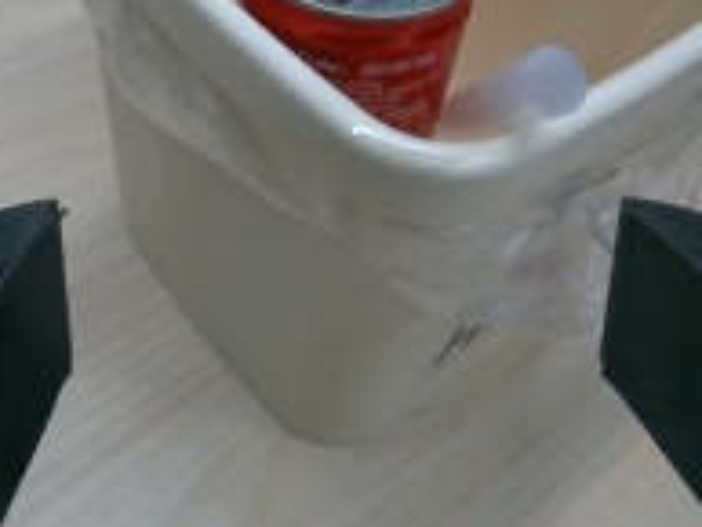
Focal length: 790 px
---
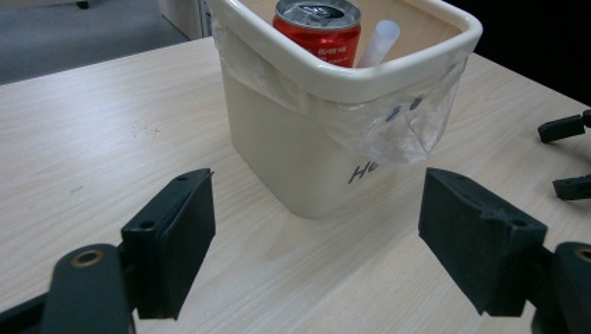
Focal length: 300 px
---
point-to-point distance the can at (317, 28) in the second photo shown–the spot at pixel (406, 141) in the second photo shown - 9.7 cm.
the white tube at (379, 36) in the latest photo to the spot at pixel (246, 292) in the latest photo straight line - 18.6 cm.
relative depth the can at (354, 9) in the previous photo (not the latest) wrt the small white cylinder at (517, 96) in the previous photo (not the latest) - 2.8 cm.
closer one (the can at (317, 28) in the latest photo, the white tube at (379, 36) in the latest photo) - The white tube.
